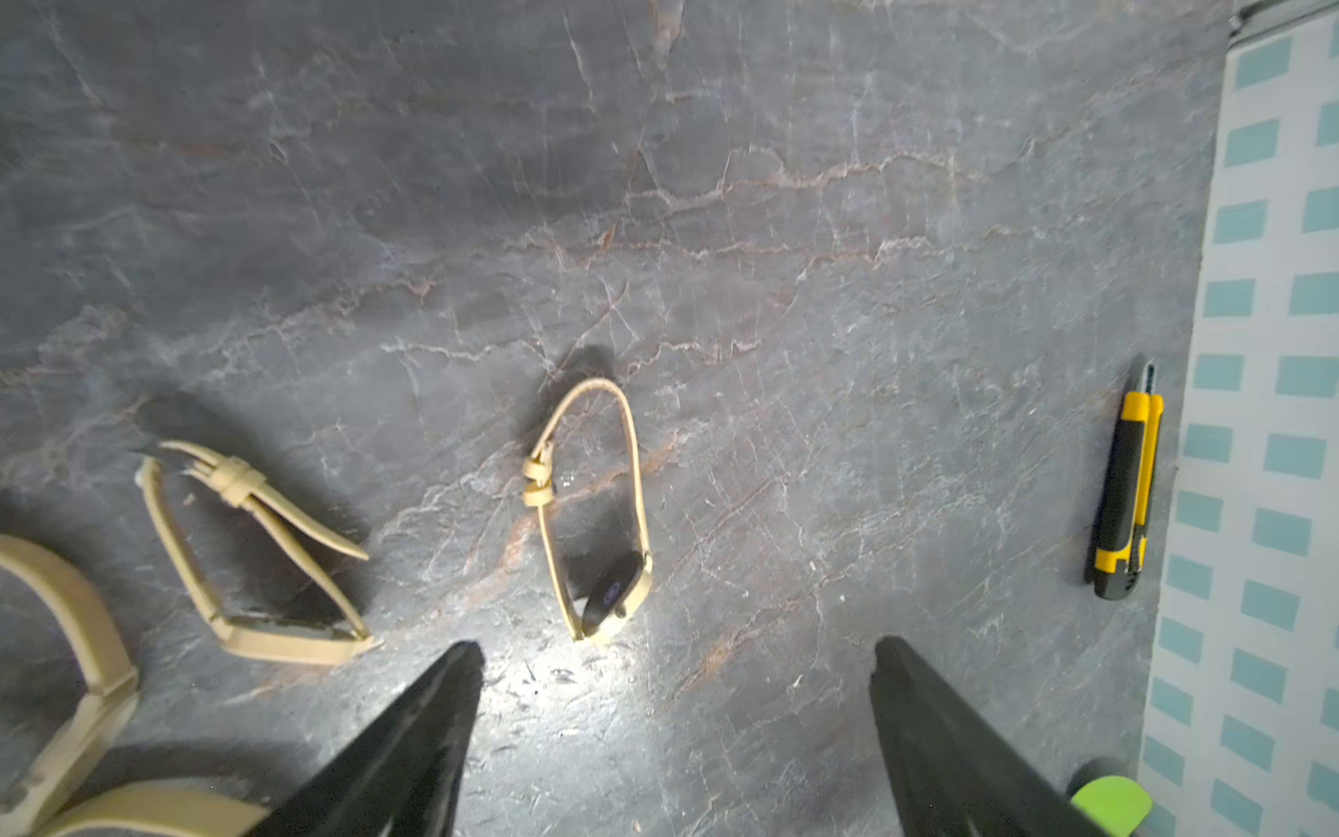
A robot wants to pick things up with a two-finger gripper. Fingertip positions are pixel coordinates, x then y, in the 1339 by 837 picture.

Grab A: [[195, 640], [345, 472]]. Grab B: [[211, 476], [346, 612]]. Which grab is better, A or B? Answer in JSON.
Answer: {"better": "A", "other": "too_narrow"}

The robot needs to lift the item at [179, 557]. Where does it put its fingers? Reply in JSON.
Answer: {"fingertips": [[198, 619], [341, 488]]}

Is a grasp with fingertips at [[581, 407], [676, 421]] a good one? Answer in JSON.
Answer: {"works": false, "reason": "slips"}

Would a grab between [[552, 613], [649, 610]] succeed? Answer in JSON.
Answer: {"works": true}

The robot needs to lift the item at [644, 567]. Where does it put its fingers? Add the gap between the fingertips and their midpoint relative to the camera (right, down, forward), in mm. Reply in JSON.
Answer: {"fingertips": [[567, 553], [678, 578]], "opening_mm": 53, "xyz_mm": [-21, 64, 200]}

